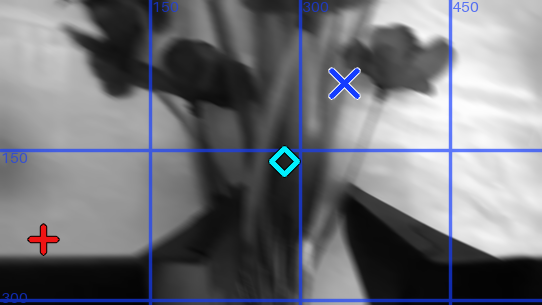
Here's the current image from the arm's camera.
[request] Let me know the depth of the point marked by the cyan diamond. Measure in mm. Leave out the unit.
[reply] 100
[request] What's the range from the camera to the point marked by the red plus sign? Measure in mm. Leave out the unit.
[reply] 111
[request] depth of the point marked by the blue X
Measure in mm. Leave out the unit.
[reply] 98
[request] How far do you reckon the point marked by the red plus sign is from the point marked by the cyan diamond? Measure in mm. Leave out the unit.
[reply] 103
